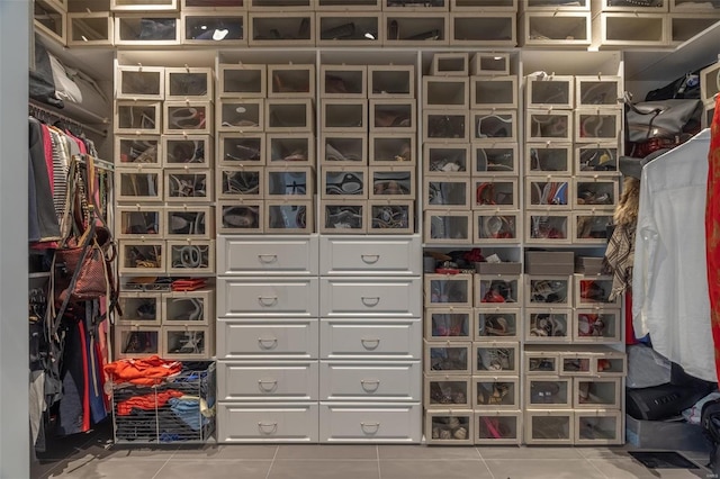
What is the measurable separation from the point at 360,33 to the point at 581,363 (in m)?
2.28

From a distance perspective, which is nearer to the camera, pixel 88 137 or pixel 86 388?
pixel 86 388

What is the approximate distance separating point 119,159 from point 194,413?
1.48 meters

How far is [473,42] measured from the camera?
2.57 m

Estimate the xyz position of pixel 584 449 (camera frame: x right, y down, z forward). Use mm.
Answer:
(1257, 1176, 2520)

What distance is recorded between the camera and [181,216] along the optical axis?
8.51 feet

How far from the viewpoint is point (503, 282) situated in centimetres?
262

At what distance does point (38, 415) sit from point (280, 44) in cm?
222

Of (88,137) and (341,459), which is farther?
(88,137)

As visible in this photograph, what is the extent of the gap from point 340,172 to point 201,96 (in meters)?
0.92

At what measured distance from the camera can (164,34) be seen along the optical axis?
8.36 feet

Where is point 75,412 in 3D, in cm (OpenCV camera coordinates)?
(-143, 87, 227)

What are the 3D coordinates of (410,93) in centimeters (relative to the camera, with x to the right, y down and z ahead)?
(29, -84, 258)

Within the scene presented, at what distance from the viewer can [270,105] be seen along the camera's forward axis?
2.58m

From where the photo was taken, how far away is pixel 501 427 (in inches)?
102

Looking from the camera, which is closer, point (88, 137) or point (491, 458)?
point (491, 458)

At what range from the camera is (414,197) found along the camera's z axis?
2568 mm

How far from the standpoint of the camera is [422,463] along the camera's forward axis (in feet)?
7.69

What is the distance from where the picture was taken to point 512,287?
261cm

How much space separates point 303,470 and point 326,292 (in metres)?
0.91

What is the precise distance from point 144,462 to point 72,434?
0.51 m
